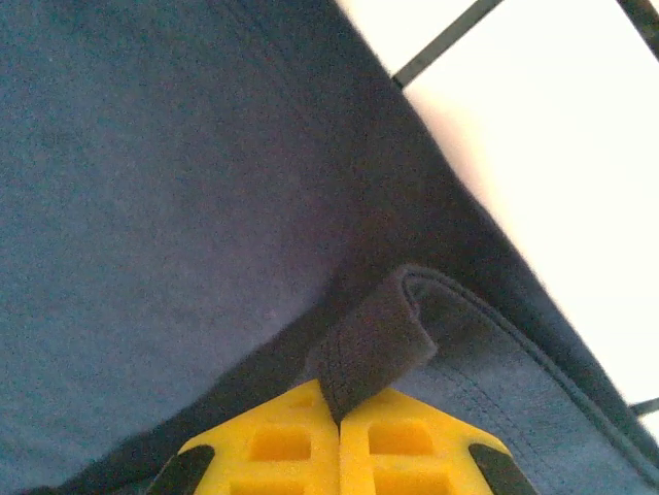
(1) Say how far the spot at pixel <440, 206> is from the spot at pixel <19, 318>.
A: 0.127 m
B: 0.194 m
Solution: B: 0.194 m
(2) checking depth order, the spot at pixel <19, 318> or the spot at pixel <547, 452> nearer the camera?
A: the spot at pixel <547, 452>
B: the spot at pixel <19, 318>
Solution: A: the spot at pixel <547, 452>
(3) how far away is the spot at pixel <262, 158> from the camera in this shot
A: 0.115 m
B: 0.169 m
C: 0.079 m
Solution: A: 0.115 m
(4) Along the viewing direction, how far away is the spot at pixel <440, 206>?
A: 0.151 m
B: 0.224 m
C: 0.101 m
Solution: C: 0.101 m
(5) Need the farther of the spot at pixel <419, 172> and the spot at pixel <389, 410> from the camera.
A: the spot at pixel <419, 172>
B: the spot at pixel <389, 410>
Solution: A: the spot at pixel <419, 172>
